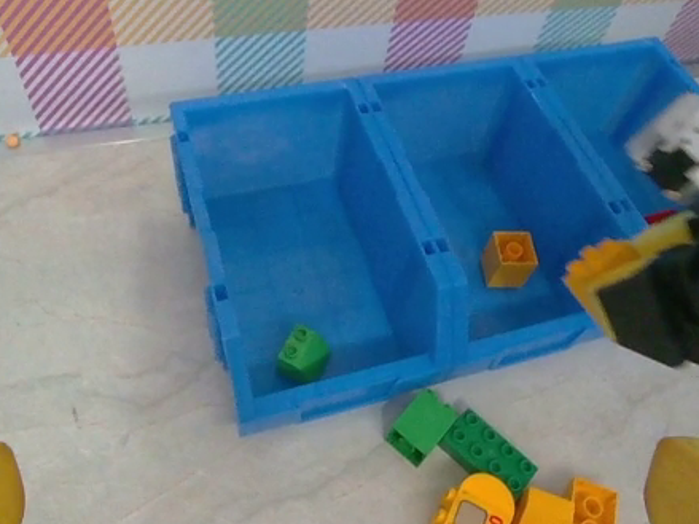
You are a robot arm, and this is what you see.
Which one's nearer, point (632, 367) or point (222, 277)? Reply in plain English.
It looks like point (222, 277) is nearer.

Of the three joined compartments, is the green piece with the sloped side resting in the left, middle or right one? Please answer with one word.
Left

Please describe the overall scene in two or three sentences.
A row of open plastic bins stands on a pale, marbled surface in front of a colourful patterned backdrop. Some toy building bricks have been placed inside the bins, while others lie loose in front of them. A blurred dark object, with a yellow-orange piece at its tip, extends into view from the right.

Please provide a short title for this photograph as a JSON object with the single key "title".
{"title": "Toy Bricks and Blue Storage Bins"}

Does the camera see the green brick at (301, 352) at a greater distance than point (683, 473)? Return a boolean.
true

